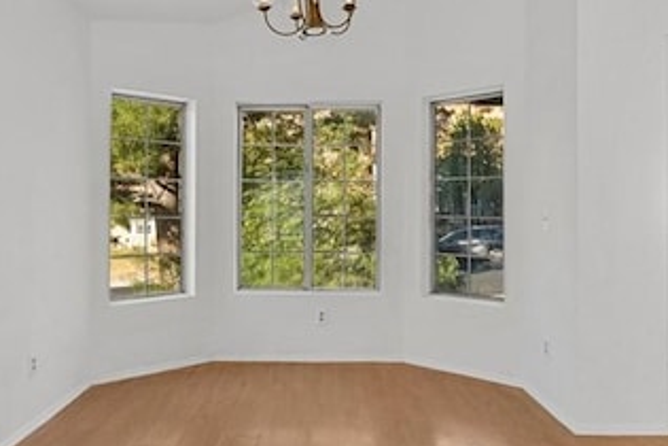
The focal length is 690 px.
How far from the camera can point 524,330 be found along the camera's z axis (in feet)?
16.0

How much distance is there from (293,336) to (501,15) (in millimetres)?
2996

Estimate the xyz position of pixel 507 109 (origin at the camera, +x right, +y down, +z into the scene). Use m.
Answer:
(1.24, -0.82, 5.01)

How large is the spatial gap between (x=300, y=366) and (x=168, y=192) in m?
1.77

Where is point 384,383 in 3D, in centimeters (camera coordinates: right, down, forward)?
(36, 115, 507)

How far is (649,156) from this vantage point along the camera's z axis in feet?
13.1

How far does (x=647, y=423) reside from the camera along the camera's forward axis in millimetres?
3997

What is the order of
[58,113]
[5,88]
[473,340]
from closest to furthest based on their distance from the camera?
[5,88] → [58,113] → [473,340]

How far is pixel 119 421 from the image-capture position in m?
4.12

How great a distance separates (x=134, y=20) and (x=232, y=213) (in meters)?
1.72

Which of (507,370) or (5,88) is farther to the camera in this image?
(507,370)

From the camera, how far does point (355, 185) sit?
585 centimetres

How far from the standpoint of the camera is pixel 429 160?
5.63 m

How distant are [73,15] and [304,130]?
2.06 m

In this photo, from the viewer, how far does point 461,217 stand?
18.1 feet

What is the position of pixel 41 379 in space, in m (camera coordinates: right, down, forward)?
(-1.78, 0.94, 4.14)

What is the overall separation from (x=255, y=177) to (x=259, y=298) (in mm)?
1020

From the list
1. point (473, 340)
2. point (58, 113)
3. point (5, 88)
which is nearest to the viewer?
point (5, 88)

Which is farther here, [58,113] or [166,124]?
[166,124]

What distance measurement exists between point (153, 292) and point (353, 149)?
79.3 inches

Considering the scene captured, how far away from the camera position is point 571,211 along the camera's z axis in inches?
162

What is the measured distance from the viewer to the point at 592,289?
4.00 metres

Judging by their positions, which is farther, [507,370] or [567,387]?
[507,370]
